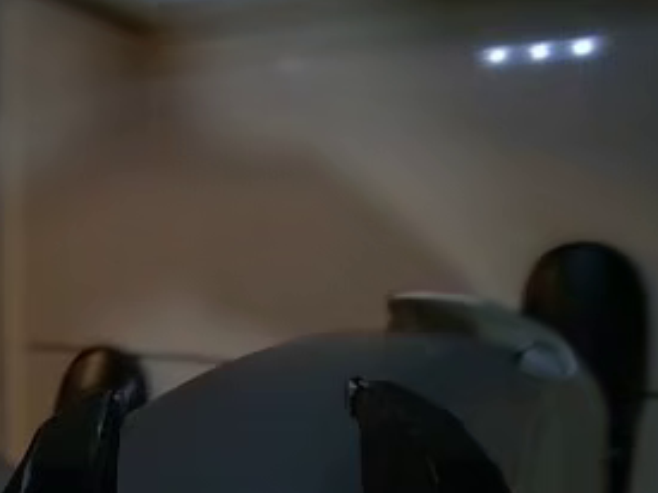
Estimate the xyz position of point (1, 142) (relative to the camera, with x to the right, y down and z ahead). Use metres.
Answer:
(-0.239, -0.077, 0.685)

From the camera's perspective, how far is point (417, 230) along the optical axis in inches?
24.51

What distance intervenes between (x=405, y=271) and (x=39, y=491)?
546 mm

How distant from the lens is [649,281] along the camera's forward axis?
60.0 cm

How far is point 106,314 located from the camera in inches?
26.59

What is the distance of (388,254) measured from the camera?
62.7cm

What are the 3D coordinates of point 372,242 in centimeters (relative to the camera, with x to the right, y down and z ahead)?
(2.6, -0.2, 62.8)

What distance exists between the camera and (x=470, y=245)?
617 millimetres

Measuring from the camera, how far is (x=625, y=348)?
592 mm

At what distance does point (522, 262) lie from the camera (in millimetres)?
612

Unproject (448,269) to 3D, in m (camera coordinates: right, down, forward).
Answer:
(0.071, 0.014, 0.620)

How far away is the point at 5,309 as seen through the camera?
692mm

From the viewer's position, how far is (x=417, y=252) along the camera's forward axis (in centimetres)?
62.3
